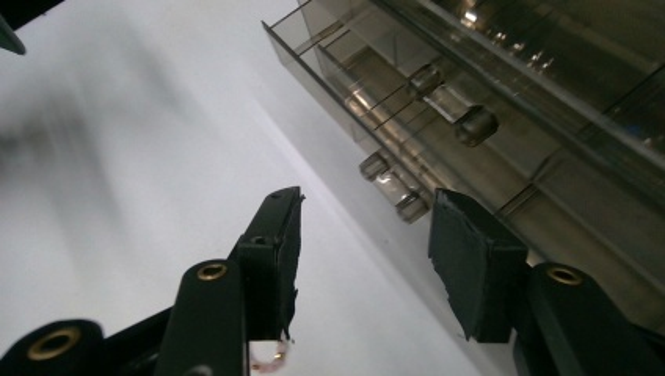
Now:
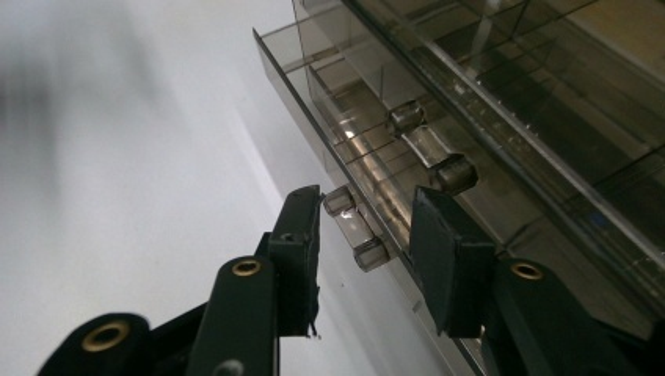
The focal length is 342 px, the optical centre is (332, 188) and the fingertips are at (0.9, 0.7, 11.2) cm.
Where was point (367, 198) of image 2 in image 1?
[399, 159]
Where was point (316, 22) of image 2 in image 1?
[317, 2]
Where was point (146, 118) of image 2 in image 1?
[174, 123]
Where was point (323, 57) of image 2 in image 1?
[330, 33]
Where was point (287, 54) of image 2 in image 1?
[296, 37]
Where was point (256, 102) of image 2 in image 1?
[273, 89]
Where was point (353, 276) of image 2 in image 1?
[396, 231]
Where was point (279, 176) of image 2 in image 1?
[310, 154]
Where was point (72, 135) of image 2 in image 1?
[113, 153]
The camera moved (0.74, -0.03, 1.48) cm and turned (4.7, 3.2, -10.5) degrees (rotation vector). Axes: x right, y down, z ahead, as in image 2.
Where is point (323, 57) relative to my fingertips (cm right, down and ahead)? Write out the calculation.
In image 1: (330, 33)
Lens distortion: small
With the camera's turn undone = (330, 33) rotated by (-4.7, -3.2, 10.5) degrees = (336, 66)
Shift in x = 336 − 323 = 13 px
Pixels from centre = 336 − 332 = 4 px
Depth = (focal length × move right − pixels from centre × move ahead) ÷ shift = (342 × 0.74 − 4 × 1.48) ÷ 13 = (253.08 − 5.92) ÷ 13 = 247.16 ÷ 13 = 19.0 cm
Right of the camera = (x − centre x) × depth ÷ focal length = (323 − 332) × 19.0 ÷ 342 = -0.5 cm
Down from the camera = (y − centre y) × depth ÷ focal length = (57 − 188) × 19.0 ÷ 342 = -7.3 cm
Offset = (right, down, depth) − fingertips = (-0.5, -7.3, 19.0) − (0.9, 0.7, 11.2) = (-1.4, -8.0, 7.8) cm
Would the fingertips close on that exact spot? no
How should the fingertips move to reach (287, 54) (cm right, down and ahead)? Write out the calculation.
In image 1: (296, 37)
Lens distortion: small
With the camera's turn undone = (296, 37) rotated by (-4.7, -3.2, 10.5) degrees = (303, 63)
Shift in x = 303 − 287 = 16 px
Pixels from centre = 303 − 332 = -29 px
Depth = (focal length × move right − pixels from centre × move ahead) ÷ shift = (342 × 0.74 − (-29) × 1.48) ÷ 16 = (253.08 − (-42.92)) ÷ 16 = 296 ÷ 16 = 18.5 cm
Right of the camera = (x − centre x) × depth ÷ focal length = (287 − 332) × 18.5 ÷ 342 = -2.4 cm
Down from the camera = (y − centre y) × depth ÷ focal length = (54 − 188) × 18.5 ÷ 342 = -7.2 cm
Offset = (right, down, depth) − fingertips = (-2.4, -7.2, 18.5) − (0.9, 0.7, 11.2) = (-3.3, -7.9, 7.3) cm
Would the fingertips close on that exact spot? no
